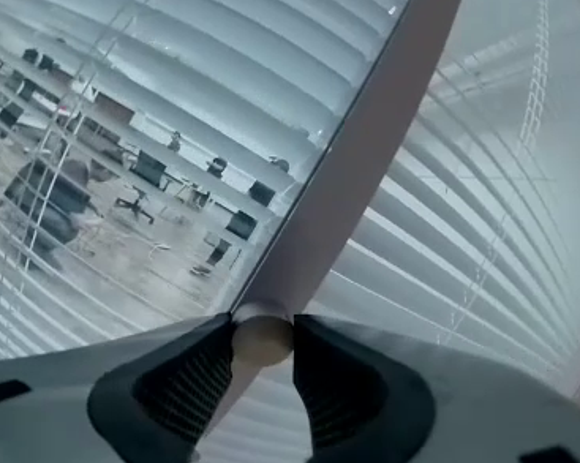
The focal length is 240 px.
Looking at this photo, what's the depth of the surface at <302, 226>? 12.5 cm
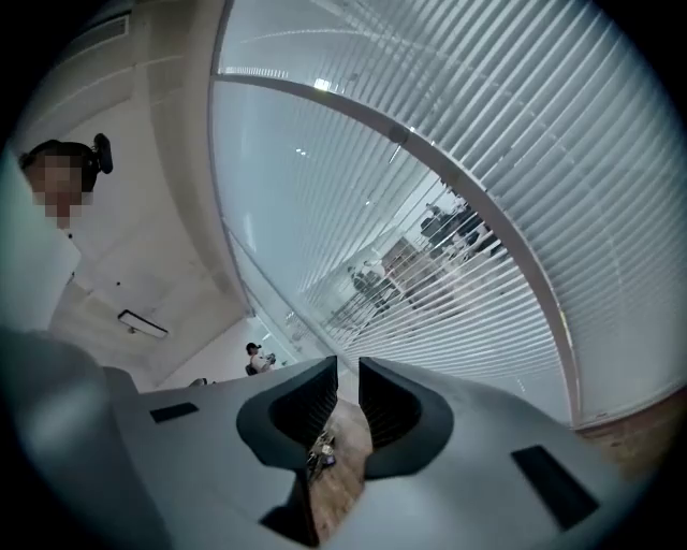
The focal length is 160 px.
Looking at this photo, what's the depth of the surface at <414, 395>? 5.5 cm
